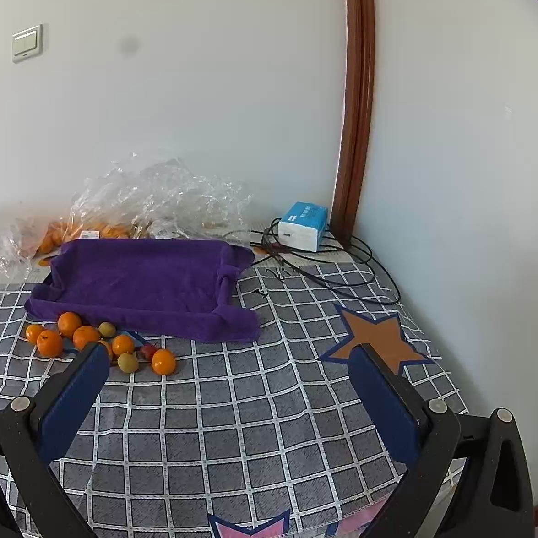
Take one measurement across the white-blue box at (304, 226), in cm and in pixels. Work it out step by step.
Actual span ≈ 9.2 cm
Edges: (281, 220), (323, 231)
Span in the image = √((323 - 281)² + (231 - 220)²) = 43 px
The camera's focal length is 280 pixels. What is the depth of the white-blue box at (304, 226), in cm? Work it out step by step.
Depth = focal length × actual span / span in the image = 280 × 9.2 / 43 = 59.9 cm
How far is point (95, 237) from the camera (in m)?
0.567
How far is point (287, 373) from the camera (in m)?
0.333
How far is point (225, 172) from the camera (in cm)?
65.4
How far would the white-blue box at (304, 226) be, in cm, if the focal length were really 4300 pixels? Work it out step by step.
Depth = focal length × actual span / span in the image = 4300 × 9.2 / 43 = 920.0 cm
